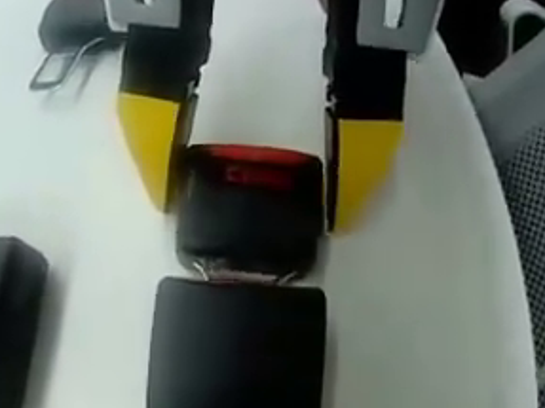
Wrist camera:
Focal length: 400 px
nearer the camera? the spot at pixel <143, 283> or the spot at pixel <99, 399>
The spot at pixel <99, 399>
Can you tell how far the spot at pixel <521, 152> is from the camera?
19.7 cm
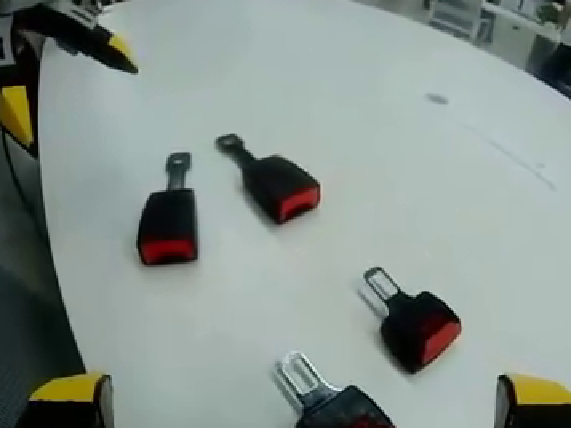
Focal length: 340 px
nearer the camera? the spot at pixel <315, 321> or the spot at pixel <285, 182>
The spot at pixel <315, 321>
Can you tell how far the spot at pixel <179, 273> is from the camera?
27.5 cm
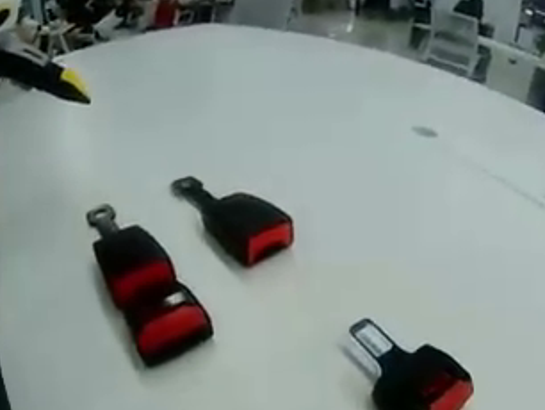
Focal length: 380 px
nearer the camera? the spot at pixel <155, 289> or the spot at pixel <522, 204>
The spot at pixel <155, 289>
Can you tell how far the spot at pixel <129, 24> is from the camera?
327.0 cm
